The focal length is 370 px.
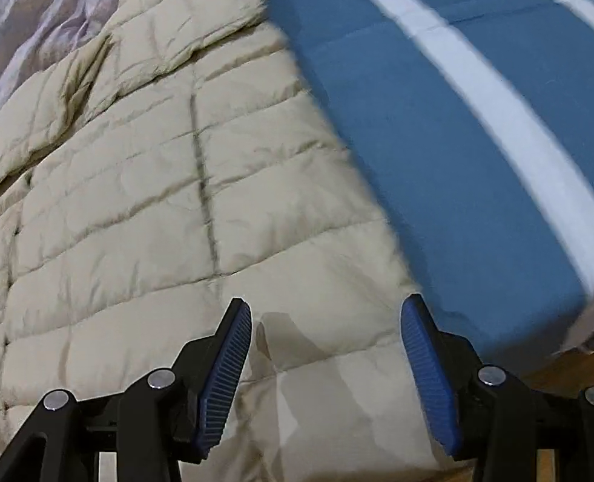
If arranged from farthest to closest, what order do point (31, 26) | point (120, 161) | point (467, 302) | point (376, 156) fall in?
point (31, 26) → point (120, 161) → point (376, 156) → point (467, 302)

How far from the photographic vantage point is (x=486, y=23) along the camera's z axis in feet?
0.66

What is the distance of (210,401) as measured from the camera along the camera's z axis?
0.257ft

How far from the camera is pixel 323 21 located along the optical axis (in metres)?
0.27

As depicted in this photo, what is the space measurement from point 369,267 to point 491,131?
102 millimetres

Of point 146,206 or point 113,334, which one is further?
point 146,206

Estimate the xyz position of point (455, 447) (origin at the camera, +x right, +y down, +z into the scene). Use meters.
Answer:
(0.031, 0.044, 0.064)

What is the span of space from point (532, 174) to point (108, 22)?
53.2 centimetres

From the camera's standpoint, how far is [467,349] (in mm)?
87

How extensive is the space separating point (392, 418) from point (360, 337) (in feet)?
0.10

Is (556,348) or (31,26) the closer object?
(556,348)

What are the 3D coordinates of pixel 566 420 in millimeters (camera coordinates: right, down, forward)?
(59, 43, 61)

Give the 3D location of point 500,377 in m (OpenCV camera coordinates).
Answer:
(0.046, 0.032, 0.073)

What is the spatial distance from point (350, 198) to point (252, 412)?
93 mm

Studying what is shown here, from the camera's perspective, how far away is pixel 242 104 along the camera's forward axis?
0.20 meters

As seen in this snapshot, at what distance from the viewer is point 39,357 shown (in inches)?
6.95

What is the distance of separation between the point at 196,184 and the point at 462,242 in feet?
0.43

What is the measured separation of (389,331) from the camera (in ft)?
0.40

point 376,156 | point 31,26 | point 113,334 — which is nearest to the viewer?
point 113,334

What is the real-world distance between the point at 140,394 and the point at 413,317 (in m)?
0.08

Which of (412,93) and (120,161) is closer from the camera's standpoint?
(412,93)

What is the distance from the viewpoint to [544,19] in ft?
0.61

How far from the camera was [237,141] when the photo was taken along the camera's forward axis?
19.1cm
